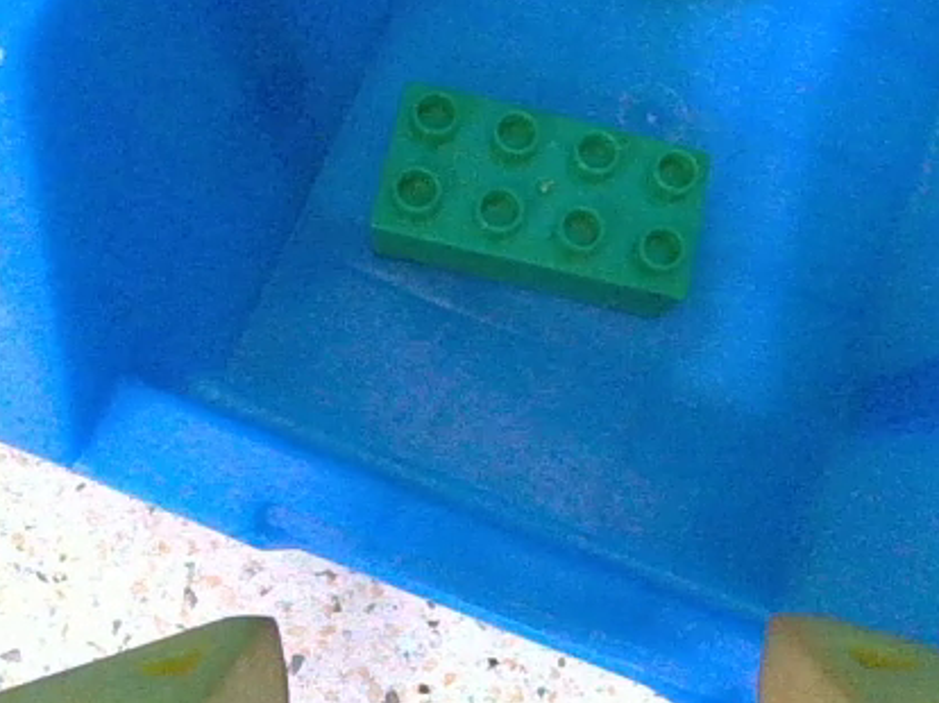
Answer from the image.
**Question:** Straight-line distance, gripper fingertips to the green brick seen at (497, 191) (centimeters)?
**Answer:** 10.1 cm

